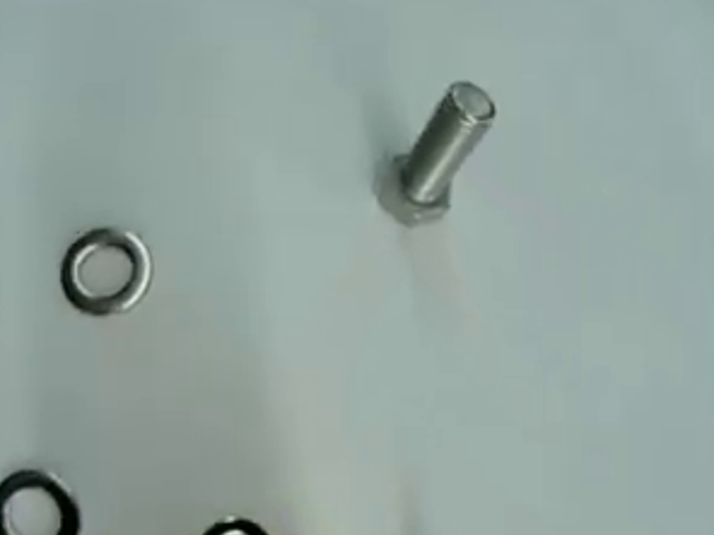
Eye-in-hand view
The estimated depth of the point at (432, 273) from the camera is 0.209 metres.
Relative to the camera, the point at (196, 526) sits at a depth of 0.150 metres.
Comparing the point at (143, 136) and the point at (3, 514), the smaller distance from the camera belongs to the point at (3, 514).
